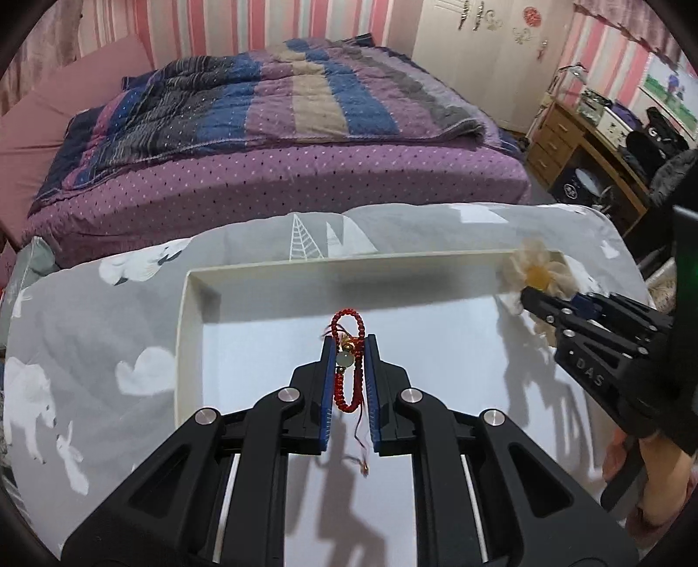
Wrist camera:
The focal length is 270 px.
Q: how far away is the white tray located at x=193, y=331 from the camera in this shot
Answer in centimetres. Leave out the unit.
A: 15.1
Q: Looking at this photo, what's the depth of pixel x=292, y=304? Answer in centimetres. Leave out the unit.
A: 18.3
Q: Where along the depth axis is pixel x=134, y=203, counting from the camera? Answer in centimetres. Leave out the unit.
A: 61.7
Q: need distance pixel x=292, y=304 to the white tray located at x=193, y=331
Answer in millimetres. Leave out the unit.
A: 72
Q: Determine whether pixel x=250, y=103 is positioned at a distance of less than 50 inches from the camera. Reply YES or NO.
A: YES
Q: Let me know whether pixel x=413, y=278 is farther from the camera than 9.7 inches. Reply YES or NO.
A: NO
